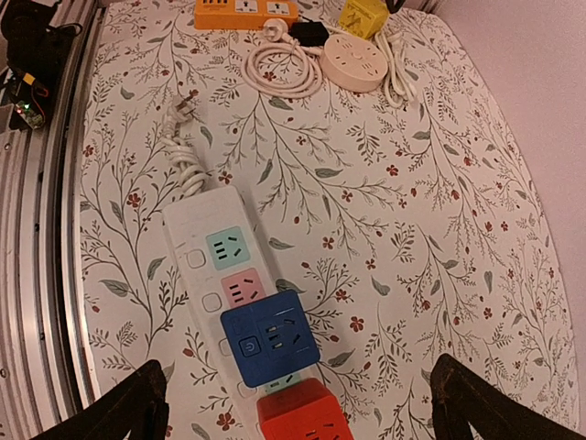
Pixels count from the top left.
pixel (395, 169) range from camera = 0.39 m
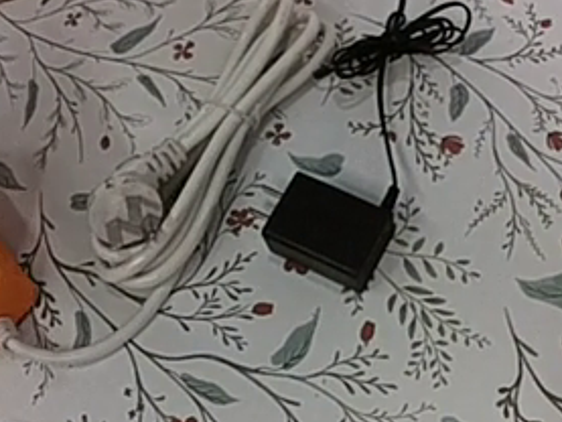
pixel (443, 347) range from camera = 0.29 m
